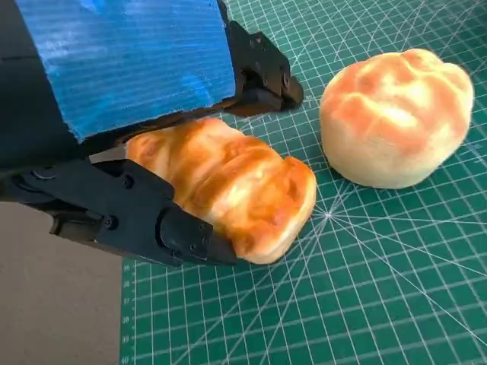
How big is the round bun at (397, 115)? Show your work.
Real size: about 6.9 cm
Edge pixels: (397, 52), (397, 188)
Size in pixels = 188 - 52 = 136 px
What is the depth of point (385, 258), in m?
0.146
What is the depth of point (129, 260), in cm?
17.8
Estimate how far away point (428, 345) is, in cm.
12.5
